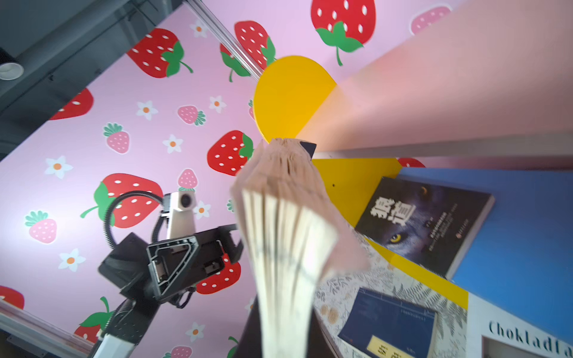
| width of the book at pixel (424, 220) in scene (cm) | 15 |
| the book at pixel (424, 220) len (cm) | 21 |
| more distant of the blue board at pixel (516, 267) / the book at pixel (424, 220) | book |
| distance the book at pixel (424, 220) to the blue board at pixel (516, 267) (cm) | 13 |
